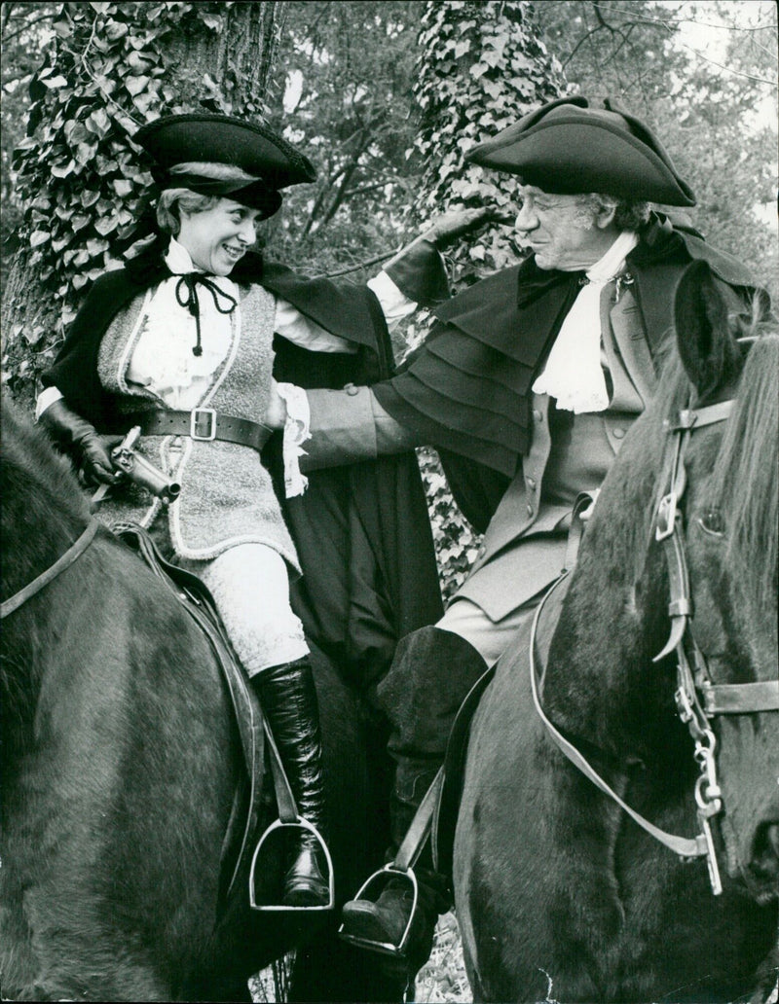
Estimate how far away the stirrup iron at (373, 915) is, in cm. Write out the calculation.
Opposite edges: (394, 862), (369, 951)
Real size across the line of sight ≈ 27.7 cm
Apparent size = √((394 − 369)² + (951 − 862)²) = 92 px
Focal length ≈ 1250 px
Distance from the camera = focal length × real size ÷ apparent size = 1250 × 27.7 ÷ 92 = 376.4 cm
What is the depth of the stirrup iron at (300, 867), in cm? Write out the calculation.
Opposite edges: (296, 816), (295, 913)
Real size across the line of sight ≈ 28.9 cm
Apparent size = √((296 − 295)² + (913 − 816)²) = 97 px
Distance from the camera = focal length × real size ÷ apparent size = 1250 × 28.9 ÷ 97 = 372.4 cm
